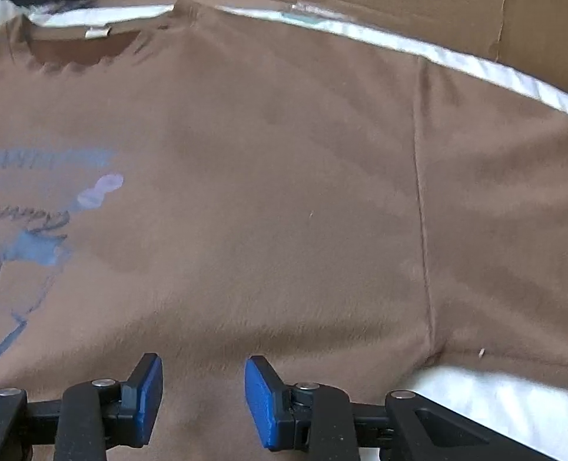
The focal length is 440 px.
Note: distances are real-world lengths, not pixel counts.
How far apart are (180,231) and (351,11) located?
1.014 feet

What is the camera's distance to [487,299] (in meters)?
0.191

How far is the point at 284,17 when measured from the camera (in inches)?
14.32

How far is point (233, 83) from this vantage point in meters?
0.294

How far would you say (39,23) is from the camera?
1.325 ft

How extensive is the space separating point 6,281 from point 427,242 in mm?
224

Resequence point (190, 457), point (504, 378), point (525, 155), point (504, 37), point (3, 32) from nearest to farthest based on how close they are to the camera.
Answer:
point (190, 457), point (504, 378), point (525, 155), point (504, 37), point (3, 32)

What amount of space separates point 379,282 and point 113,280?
0.126 m

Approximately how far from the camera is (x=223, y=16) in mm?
339

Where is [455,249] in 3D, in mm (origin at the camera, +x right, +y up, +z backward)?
(86, -8, -208)

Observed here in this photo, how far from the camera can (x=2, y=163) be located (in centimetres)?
26.8

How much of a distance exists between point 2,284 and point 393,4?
0.390m

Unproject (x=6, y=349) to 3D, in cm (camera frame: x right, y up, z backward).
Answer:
(-13.5, -5.8, -18.0)

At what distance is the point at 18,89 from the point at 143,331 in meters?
0.278

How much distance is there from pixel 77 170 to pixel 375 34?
0.865ft

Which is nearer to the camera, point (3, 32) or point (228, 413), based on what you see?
point (228, 413)

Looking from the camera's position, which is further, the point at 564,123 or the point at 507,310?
the point at 564,123

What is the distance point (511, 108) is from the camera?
0.270 m

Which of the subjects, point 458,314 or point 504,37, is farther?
point 504,37

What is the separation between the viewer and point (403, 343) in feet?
0.590

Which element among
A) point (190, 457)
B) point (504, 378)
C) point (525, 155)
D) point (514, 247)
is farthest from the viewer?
point (525, 155)

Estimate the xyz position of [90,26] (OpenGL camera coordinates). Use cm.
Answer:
(-18.3, 20.7, -37.4)

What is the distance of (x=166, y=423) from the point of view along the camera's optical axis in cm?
15.9
